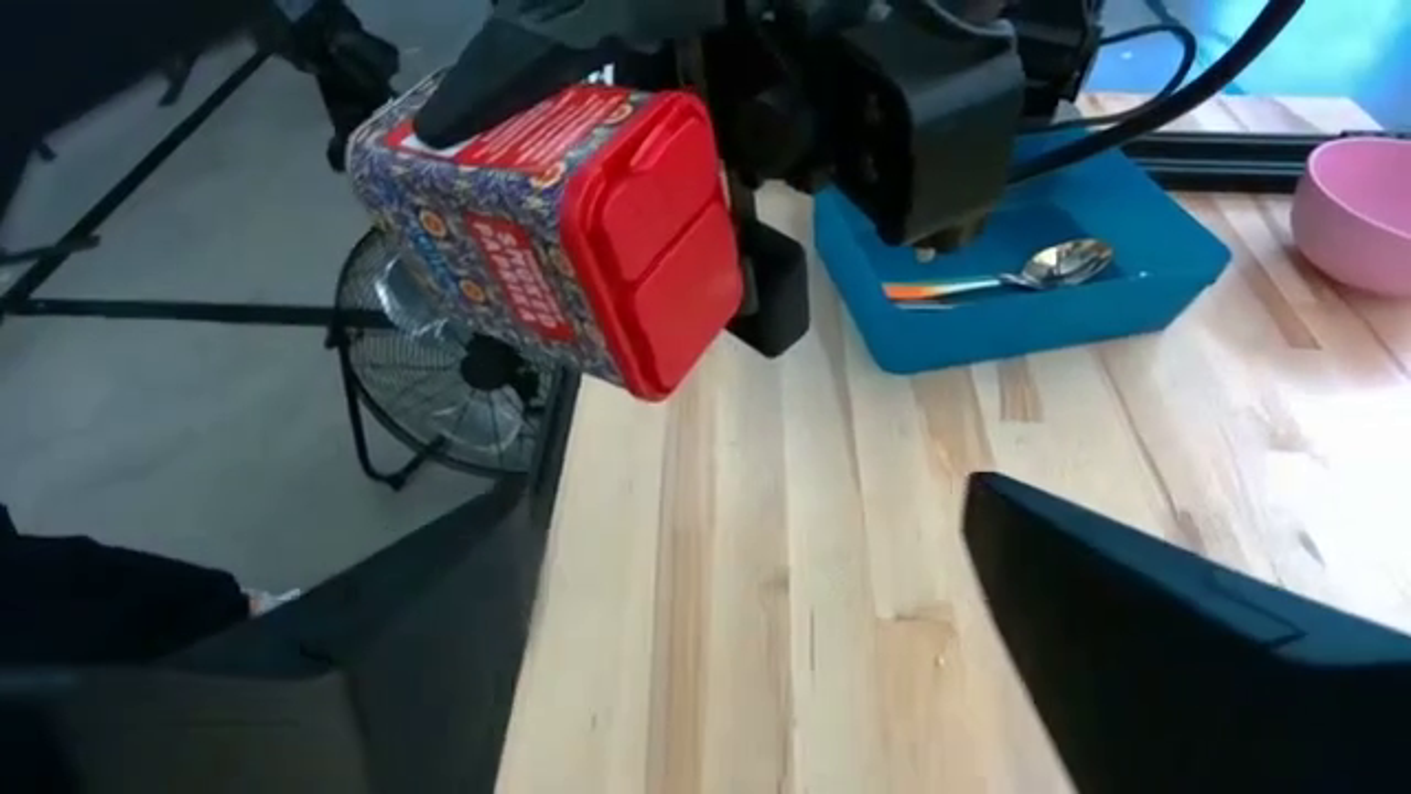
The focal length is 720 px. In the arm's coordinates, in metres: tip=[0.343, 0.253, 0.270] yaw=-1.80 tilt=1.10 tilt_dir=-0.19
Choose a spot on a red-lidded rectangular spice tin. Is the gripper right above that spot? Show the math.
Red-lidded rectangular spice tin: at (556, 221)
Going straight down, the gripper lands: below the picture
Gap right in the picture ~ -0.039 m
Gap up in the picture ~ 0.063 m
Picture right, in the arm's axes = (cos(yaw), sin(yaw)) = (cos(-1.80), sin(-1.80)) = (-0.227, -0.974)
Picture up, in the arm's axes = (-sin(yaw), cos(yaw)) = (0.974, -0.227)
Move = gap right * picture right + gap up * picture up = -0.039 * (-0.227, -0.974) + 0.063 * (0.974, -0.227) = (0.070, 0.024) m
Target = tip + move = (0.343, 0.253) + (0.070, 0.024) = (0.413, 0.277) m
Length of the move = sqrt(0.070**2 + 0.024**2) = 0.074 m
Lined up (within 0.02 m)? 0.074 >= 0.02, so no
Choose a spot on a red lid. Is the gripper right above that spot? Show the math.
Red lid: at (649, 230)
Going straight down, the gripper lands: below the picture
Gap right in the picture ~ -0.022 m
Gap up in the picture ~ 0.071 m
Picture right, in the arm's axes = (cos(yaw), sin(yaw)) = (cos(-1.80), sin(-1.80)) = (-0.227, -0.974)
Picture up, in the arm's axes = (-sin(yaw), cos(yaw)) = (0.974, -0.227)
Move = gap right * picture right + gap up * picture up = -0.022 * (-0.227, -0.974) + 0.071 * (0.974, -0.227) = (0.074, 0.005) m
Target = tip + move = (0.343, 0.253) + (0.074, 0.005) = (0.417, 0.258) m
Length of the move = sqrt(0.074**2 + 0.005**2) = 0.074 m
Lined up (within 0.02 m)? 0.074 >= 0.02, so no
